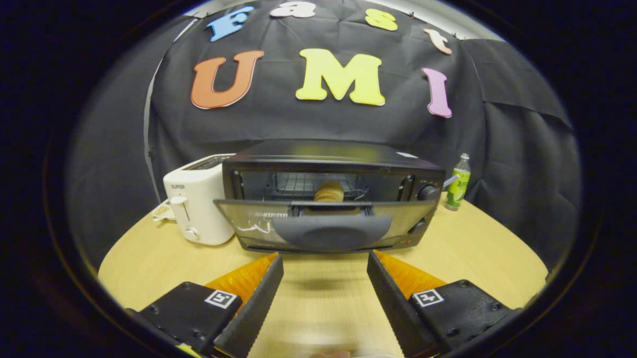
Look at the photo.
1. does the camera sit more than 9 inches from the green bottle @ (458, 182)
(yes/no)
Yes
2. Range to the white toaster @ (196, 205)? Round it. Don't use digits.
Nine inches
3. In this image, is the point at (290, 261) over 20 inches away from the camera? (yes/no)
No
4. The point at (361, 307) and the point at (228, 151): which is further from the camera?
The point at (228, 151)
5. Length of the straight line joining the point at (290, 261) and the green bottle @ (458, 182)? Round it. Don't use digits.
Twenty inches
6. Judging from the image, how far is the white toaster @ (196, 205) from the point at (233, 194)? Round it. Don't use digits.
Three inches
7. Measured from the camera, is the point at (321, 87) farther than the point at (363, 283)? (yes/no)
Yes
